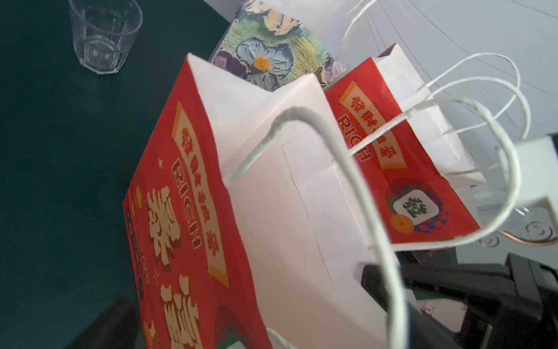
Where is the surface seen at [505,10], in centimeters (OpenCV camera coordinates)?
(39.6, -27.0, 49.3)

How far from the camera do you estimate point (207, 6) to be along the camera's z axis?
1.848 feet

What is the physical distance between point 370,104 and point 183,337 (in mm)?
269

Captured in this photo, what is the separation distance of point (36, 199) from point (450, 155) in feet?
1.660

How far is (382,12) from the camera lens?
533 mm

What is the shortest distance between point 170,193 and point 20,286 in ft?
0.686

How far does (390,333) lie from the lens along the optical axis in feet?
0.336

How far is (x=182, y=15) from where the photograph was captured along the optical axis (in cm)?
51.4

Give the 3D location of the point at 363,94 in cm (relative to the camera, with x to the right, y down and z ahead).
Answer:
(9.1, -8.3, 30.5)

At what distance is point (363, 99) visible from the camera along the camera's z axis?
12.09 inches

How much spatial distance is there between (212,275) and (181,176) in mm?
63

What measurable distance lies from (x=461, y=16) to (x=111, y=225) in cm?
66.1

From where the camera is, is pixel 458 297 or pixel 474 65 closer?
pixel 458 297

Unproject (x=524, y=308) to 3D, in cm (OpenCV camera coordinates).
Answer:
(11.4, 5.8, 13.9)

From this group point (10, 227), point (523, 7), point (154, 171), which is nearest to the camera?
point (154, 171)

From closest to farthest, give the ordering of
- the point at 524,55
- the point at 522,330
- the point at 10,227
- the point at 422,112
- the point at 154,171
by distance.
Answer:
the point at 522,330, the point at 154,171, the point at 10,227, the point at 422,112, the point at 524,55

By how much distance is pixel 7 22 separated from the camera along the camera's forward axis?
12.78 inches

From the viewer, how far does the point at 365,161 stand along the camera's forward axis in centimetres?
33.9

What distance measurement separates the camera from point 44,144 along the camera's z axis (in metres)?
0.307

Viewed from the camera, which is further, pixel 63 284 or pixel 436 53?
pixel 436 53

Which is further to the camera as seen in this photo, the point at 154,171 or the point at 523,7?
the point at 523,7

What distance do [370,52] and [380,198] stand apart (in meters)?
0.379

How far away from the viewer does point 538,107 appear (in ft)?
2.030
